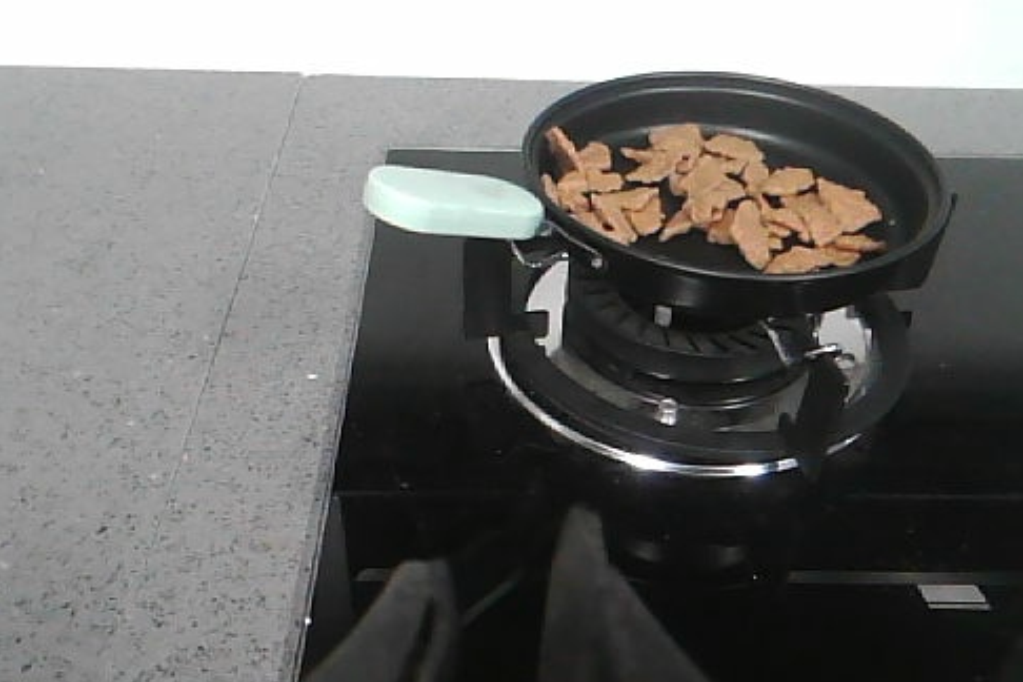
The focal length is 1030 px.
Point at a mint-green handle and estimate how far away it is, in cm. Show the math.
Location: (436, 203)
Edges: (363, 193), (545, 215)
Span in the image = sqrt((545 - 363)^2 + (215 - 193)^2) = 183 px
Physical span: about 6.2 cm
Distance from the camera = focal length * physical span / span in the image = 1030 * 6.2 / 183 = 34.9 cm
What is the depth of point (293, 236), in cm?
52.5
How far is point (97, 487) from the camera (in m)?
0.393
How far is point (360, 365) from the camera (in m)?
0.444
